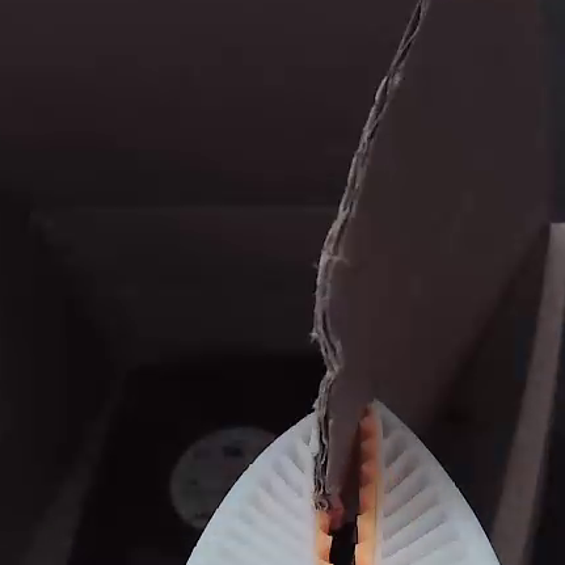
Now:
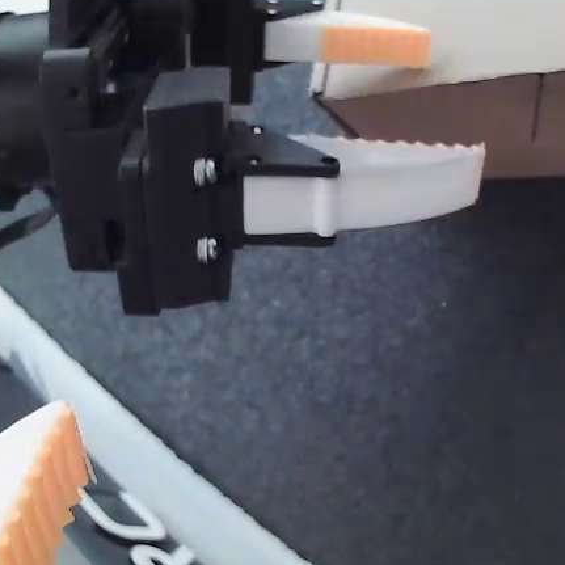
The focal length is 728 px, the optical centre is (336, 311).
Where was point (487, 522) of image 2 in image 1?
out of view
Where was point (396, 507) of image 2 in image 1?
out of view
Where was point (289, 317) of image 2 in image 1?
out of view
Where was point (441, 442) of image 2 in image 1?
out of view
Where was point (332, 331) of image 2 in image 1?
out of view
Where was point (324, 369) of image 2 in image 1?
out of view
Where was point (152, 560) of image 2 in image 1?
out of view
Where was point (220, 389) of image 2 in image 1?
out of view
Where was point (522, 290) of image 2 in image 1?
out of view
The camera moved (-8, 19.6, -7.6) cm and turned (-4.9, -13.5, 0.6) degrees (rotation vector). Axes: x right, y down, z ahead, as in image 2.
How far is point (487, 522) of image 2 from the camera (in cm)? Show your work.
Match in image 1: out of view, so can't triangulate
Estimated depth ≈ 28.5 cm
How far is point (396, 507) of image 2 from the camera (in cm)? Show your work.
Match in image 1: out of view, so can't triangulate
Estimated depth ≈ 30.7 cm
